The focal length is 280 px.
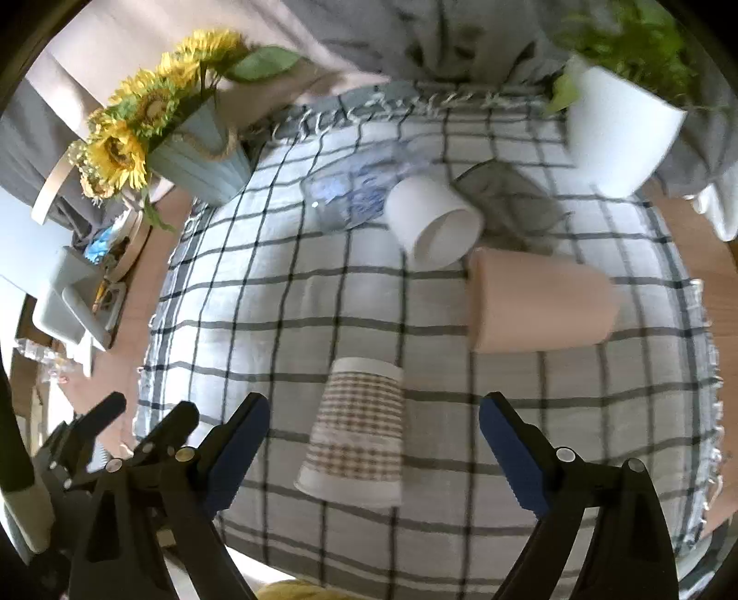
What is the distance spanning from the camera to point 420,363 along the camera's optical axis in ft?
0.730

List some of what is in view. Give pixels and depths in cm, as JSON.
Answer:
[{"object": "checked cloth", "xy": [277, 300], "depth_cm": 28.0}, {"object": "striped paper cup", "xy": [358, 429], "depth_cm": 16.3}]

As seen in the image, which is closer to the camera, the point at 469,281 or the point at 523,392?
the point at 523,392

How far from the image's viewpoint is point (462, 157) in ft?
0.954

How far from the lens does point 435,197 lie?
0.653 feet

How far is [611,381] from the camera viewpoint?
170 millimetres

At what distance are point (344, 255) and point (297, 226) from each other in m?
0.081

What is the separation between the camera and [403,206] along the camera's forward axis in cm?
21.3

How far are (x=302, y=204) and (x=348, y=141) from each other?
129mm

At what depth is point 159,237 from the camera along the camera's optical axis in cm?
43.0

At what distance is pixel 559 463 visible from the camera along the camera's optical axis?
6.2 centimetres

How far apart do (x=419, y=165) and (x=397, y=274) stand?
10.7 centimetres

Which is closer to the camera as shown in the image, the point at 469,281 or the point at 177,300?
the point at 469,281

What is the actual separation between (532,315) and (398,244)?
0.151 m

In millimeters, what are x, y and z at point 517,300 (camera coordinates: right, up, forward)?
(86, 10, 154)

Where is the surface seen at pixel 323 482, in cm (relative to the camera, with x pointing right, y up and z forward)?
(-2.9, -9.9, 14.7)

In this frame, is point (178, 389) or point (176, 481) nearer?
point (176, 481)

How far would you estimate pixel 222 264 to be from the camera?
0.327 meters
